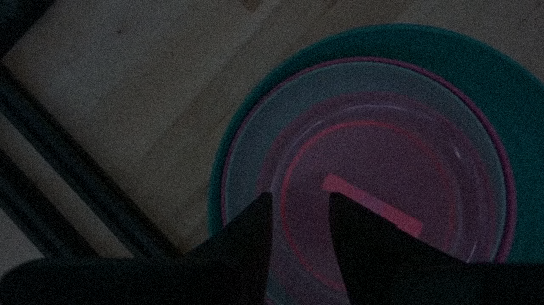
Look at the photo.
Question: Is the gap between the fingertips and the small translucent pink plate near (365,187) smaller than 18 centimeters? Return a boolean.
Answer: True

